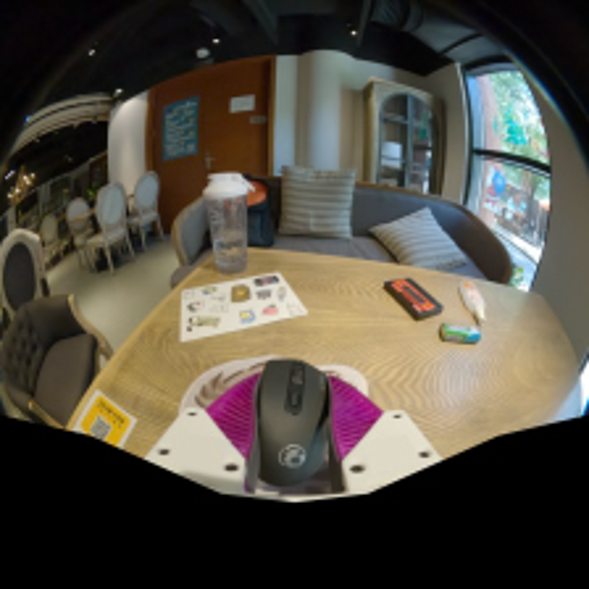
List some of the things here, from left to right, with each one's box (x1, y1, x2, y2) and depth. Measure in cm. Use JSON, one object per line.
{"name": "white chair", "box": [87, 181, 134, 273], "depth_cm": 171.7}
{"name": "white chair", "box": [126, 171, 163, 250], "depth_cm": 231.0}
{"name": "gray sofa", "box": [171, 176, 513, 287], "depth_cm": 98.0}
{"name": "white sticker sheet", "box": [179, 273, 308, 342], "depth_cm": 43.4}
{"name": "clear plastic bottle", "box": [202, 174, 252, 273], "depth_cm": 39.9}
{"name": "black backpack", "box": [247, 179, 273, 247], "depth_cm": 117.2}
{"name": "striped cushion", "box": [279, 166, 355, 237], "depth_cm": 124.5}
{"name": "striped cushion", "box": [368, 208, 468, 271], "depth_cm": 108.7}
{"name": "green battery", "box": [439, 323, 481, 344], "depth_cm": 31.9}
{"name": "white plastic tube", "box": [460, 279, 486, 323], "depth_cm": 42.5}

